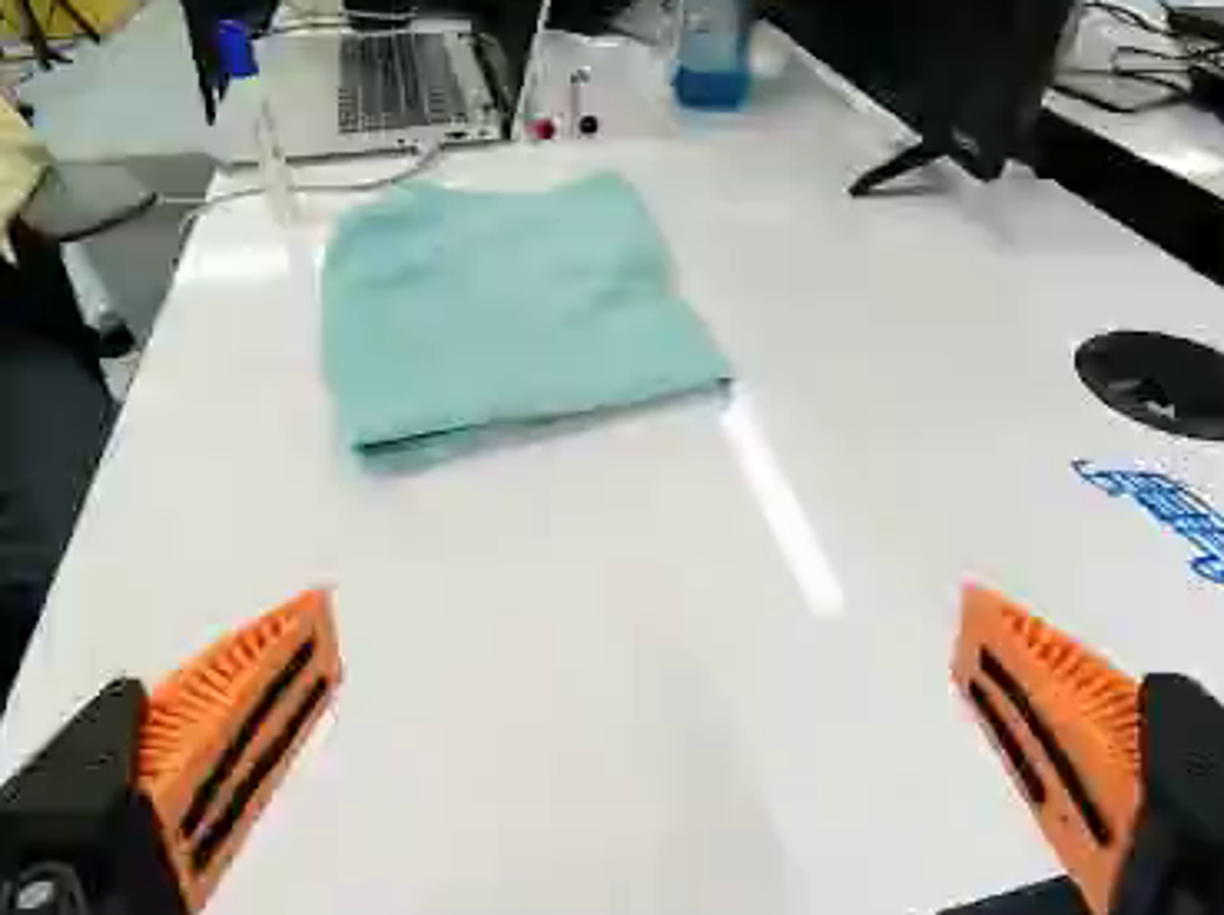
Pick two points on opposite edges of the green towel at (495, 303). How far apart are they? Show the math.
Physical span ≈ 19.3 cm
Edges: (322, 351), (668, 257)
Span in the image = √((668 - 322)² + (351 - 257)²) = 359 px
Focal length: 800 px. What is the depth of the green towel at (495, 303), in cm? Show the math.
Depth = focal length × physical span / span in the image = 800 × 19.3 / 359 = 43.0 cm
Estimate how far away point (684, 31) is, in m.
0.654
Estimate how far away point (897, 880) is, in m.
0.208
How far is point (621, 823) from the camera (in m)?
0.219
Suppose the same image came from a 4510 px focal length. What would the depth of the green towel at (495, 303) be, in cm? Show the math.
Depth = focal length × physical span / span in the image = 4510 × 19.3 / 359 = 242.5 cm
